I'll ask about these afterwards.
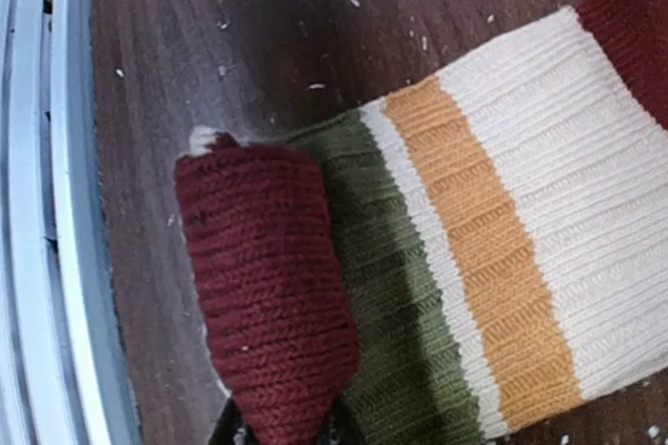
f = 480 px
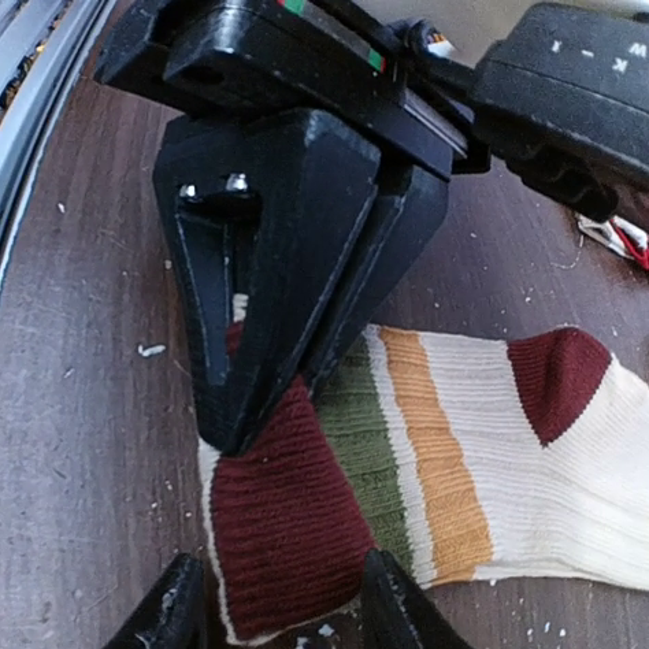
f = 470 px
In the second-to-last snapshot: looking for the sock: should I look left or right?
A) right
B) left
A
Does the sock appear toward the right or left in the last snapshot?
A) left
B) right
B
